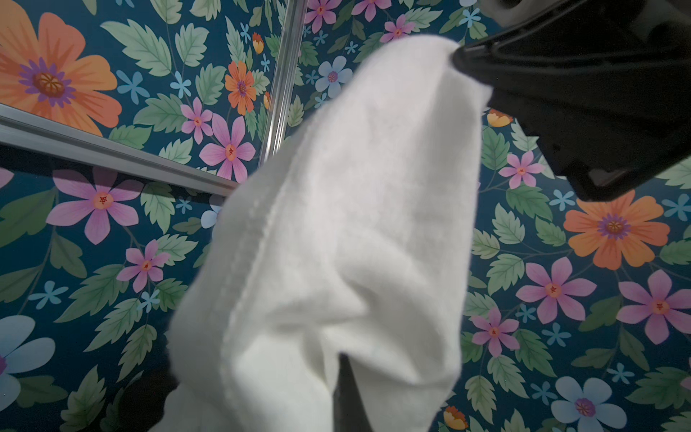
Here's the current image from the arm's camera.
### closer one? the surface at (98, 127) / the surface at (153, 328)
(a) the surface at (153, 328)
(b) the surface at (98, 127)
b

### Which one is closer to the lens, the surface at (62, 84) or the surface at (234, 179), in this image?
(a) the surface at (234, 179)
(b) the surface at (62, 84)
b

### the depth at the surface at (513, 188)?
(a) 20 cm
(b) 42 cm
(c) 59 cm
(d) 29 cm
b

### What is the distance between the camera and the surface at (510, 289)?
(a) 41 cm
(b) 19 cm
a

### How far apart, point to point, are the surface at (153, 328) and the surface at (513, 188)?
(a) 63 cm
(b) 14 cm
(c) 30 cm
a

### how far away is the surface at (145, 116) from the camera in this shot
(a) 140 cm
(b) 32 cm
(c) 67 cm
b

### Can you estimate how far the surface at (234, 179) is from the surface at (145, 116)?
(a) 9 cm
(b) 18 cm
b

